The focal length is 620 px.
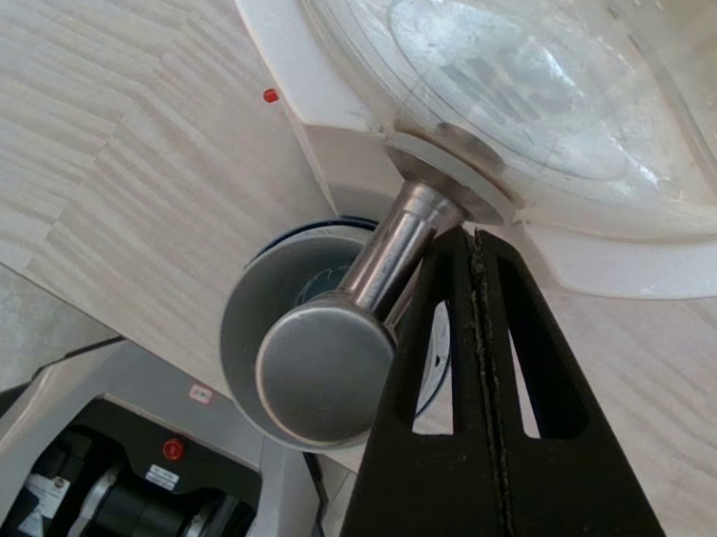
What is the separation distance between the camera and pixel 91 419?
0.943 meters

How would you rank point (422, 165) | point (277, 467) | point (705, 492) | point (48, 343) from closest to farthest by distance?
1. point (422, 165)
2. point (705, 492)
3. point (277, 467)
4. point (48, 343)

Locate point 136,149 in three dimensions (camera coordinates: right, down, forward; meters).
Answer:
(-0.121, -0.065, 0.353)

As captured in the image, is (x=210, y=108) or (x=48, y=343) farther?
(x=48, y=343)

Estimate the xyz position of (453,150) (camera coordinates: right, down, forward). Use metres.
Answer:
(0.020, -0.025, 0.130)

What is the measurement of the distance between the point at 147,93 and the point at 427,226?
27.3 centimetres

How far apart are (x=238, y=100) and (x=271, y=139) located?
2.8cm

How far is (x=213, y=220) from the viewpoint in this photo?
35.2 centimetres

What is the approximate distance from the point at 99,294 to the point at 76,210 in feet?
0.156

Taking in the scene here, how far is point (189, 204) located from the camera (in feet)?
1.156

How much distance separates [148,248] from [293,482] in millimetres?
682

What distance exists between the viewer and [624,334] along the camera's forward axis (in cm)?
34.7

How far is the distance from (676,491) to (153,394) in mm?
772

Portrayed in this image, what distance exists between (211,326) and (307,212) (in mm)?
83

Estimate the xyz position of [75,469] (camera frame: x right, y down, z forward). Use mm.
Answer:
(-414, 297, 945)

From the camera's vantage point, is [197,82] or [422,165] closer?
[422,165]

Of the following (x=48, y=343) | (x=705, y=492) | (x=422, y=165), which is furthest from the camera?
(x=48, y=343)

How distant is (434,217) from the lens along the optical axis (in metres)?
0.130

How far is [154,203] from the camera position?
353mm

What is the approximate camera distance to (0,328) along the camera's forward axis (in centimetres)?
118.7

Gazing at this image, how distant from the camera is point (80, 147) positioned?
355 mm

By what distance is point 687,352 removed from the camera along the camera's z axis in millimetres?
339
